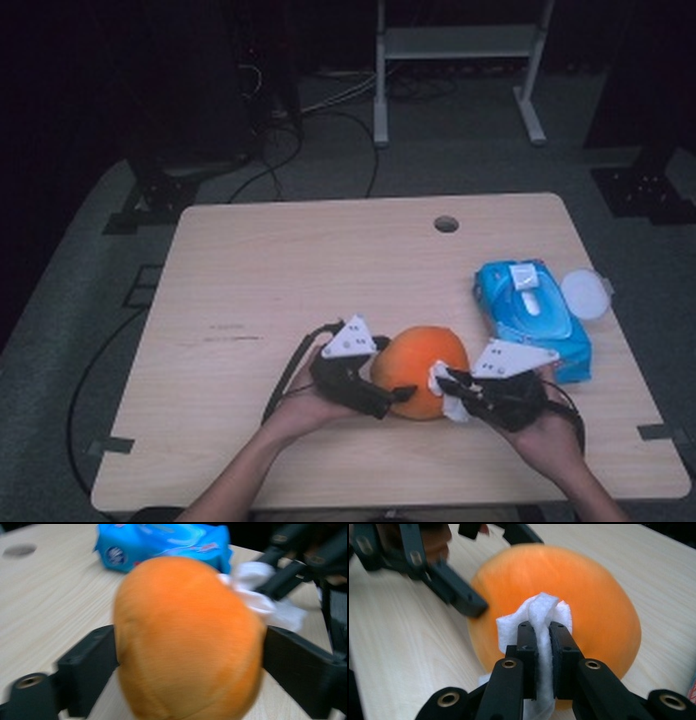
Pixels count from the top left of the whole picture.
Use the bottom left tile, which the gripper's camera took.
[INFO] the ball near [186, 642] depth: 7.8 cm.
[INFO] farther object (the spot at [28, 640] | the spot at [168, 699]): The spot at [28, 640].
[INFO] the spot at [155, 634] vs the spot at [229, 555] farther: The spot at [229, 555].
[INFO] the spot at [145, 538] camera depth: 25.1 cm.
[INFO] distant one of the spot at [200, 687], the spot at [74, 620]: The spot at [74, 620].
